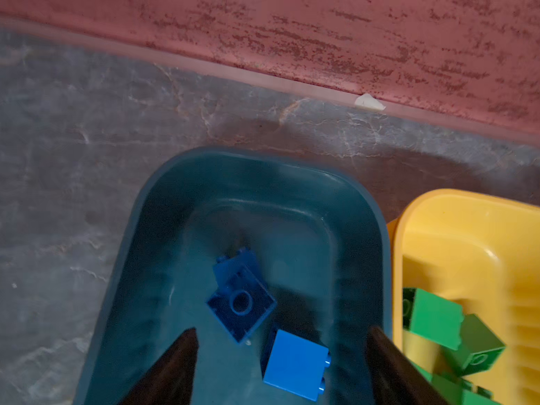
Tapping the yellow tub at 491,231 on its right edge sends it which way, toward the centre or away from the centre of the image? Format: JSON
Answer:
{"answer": "toward the centre"}
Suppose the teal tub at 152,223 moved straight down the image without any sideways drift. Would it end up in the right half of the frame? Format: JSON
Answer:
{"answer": "no"}
